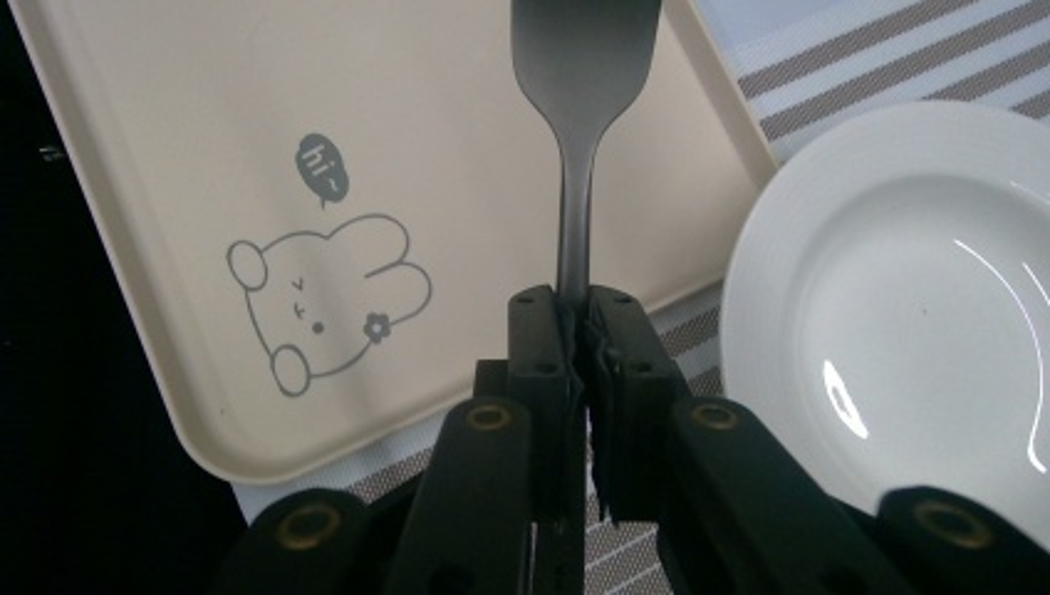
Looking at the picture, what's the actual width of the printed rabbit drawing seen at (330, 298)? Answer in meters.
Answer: 0.067
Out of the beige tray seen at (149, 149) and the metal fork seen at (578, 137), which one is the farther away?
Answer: beige tray
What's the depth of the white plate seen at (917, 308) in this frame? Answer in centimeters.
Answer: 24.1
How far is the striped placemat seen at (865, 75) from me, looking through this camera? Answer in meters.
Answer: 0.266
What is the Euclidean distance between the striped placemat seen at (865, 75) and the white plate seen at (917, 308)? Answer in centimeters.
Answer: 11.8
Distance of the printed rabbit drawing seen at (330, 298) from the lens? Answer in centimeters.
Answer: 22.2
